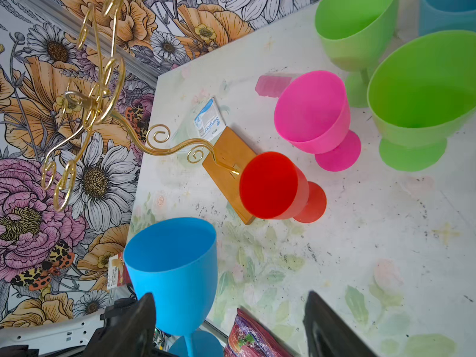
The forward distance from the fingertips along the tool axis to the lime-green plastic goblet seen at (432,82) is 0.17 m.
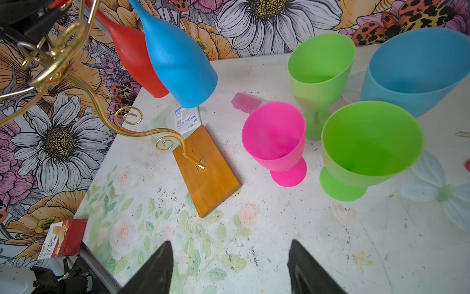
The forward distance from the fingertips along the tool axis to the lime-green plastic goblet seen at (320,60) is 0.24 m.
